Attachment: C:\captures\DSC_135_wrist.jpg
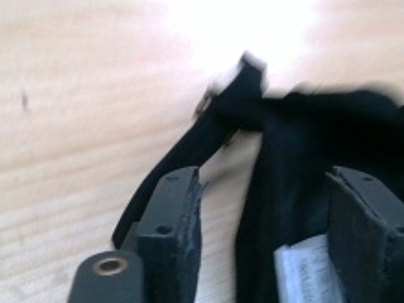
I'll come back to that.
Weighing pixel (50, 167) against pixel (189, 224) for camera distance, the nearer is pixel (189, 224).
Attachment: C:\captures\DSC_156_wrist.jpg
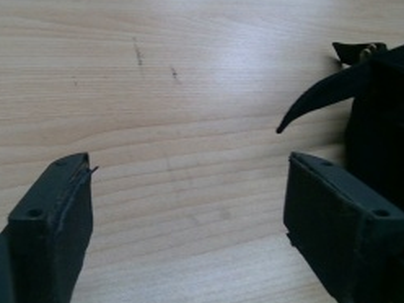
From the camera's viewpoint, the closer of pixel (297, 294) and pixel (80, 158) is pixel (80, 158).
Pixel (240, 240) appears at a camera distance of 16.7 centimeters.
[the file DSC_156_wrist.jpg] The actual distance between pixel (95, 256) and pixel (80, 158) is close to 6.7 centimeters.
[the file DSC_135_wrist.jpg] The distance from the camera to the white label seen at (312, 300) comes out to 9.1 centimeters.
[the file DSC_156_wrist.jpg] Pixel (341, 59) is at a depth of 27.7 centimeters.
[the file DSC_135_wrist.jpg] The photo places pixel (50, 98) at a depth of 21.9 centimeters.
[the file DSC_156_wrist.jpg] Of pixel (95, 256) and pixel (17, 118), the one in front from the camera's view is pixel (95, 256).
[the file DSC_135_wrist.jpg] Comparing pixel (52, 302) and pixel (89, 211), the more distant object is pixel (89, 211).
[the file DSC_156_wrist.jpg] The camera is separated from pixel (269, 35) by 28.4 centimeters.
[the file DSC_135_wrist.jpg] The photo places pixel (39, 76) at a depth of 22.8 centimeters.
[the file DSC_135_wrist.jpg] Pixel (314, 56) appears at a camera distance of 26.7 centimeters.
